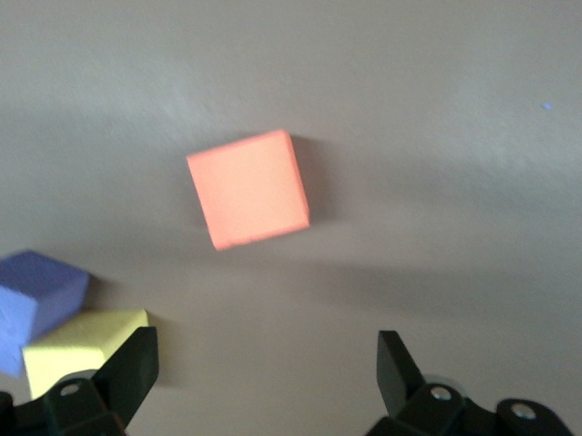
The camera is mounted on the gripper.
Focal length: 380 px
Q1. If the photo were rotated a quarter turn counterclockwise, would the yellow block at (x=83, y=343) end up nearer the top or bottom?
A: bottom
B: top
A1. A

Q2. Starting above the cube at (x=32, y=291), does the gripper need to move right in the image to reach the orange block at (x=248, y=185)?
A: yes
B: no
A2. A

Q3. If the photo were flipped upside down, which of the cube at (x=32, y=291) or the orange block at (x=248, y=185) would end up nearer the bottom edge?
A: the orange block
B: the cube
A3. A

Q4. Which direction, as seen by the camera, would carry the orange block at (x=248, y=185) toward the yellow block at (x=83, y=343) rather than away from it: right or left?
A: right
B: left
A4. B

